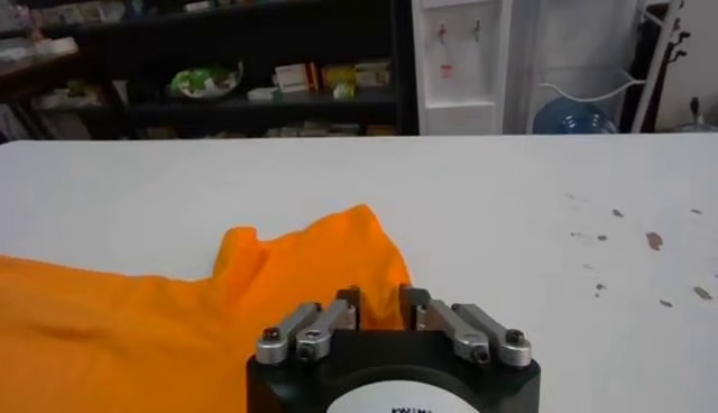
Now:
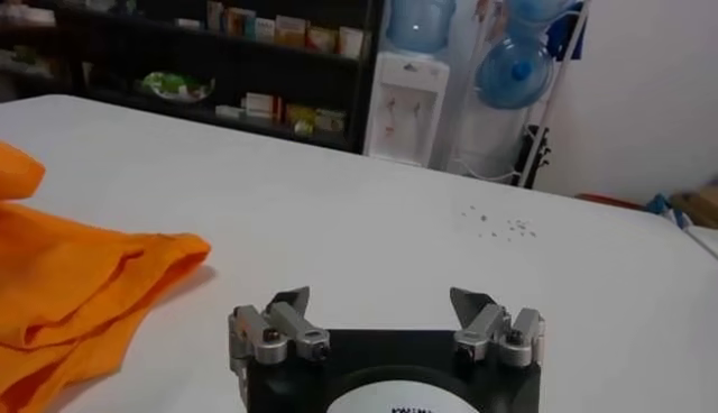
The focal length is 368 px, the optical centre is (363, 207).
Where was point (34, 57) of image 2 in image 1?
[84, 89]
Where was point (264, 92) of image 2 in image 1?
[294, 62]
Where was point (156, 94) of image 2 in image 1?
[187, 96]
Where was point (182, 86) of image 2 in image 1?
[207, 81]
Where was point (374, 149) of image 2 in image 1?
[430, 99]
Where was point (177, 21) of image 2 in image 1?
[186, 8]
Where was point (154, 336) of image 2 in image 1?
out of view
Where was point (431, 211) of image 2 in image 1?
[524, 250]
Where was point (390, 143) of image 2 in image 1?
[450, 85]
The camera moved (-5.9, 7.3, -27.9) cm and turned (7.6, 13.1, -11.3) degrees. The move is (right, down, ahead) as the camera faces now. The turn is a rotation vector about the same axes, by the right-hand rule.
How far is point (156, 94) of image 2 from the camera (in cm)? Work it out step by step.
Same point in image 1: (187, 96)
Lens distortion: small
With the camera's turn undone = (187, 96) rotated by (-7.6, -13.1, 11.3) degrees = (104, 92)
Disparity in x = 104 - 156 = -52 px
Pixels from centre = 104 - 363 = -259 px
Depth = (focal length * move right - pixels from centre * move ahead) / disparity = (368 * (-5.9) - (-259) * (-27.9)) / (-52) = (-2171.2 - 7226.1) / (-52) = -9397.3 / (-52) = 180.7 cm
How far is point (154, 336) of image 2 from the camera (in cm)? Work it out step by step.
Same point in image 1: out of view, so can't triangulate
Depth ~ 28.6 cm
